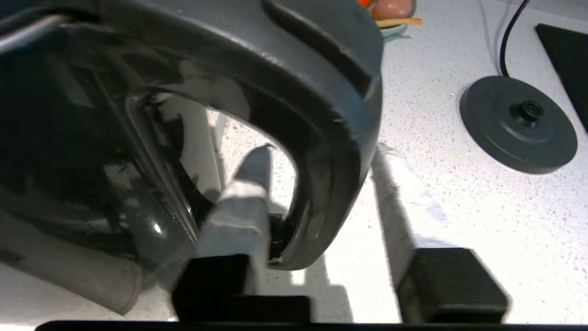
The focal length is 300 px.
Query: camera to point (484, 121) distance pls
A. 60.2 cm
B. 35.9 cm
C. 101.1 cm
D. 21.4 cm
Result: B
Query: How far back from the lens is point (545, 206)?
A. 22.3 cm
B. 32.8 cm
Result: B
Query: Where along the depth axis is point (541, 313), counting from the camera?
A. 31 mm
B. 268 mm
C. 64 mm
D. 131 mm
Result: B
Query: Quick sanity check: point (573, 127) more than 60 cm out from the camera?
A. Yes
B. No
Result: B
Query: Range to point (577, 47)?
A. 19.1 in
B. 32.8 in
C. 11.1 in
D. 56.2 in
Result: A
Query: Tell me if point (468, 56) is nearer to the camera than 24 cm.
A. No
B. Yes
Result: A
